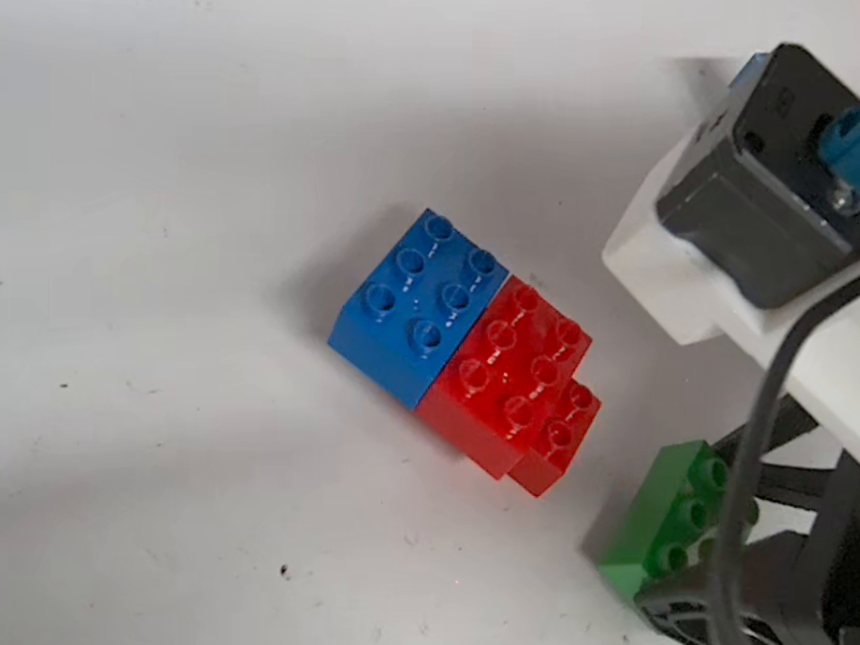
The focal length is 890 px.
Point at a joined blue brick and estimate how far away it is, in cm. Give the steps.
Pixel: (424, 296)
Opposite edges: (367, 374), (468, 241)
Size in the image = √((468 − 367)² + (374 − 241)²) = 167 px
Physical size ≈ 4.9 cm
Distance from the camera = focal length × physical size / size in the image = 890 × 4.9 / 167 = 26.1 cm
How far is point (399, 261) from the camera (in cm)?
26.7
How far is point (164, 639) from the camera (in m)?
0.227
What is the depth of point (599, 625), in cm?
27.6
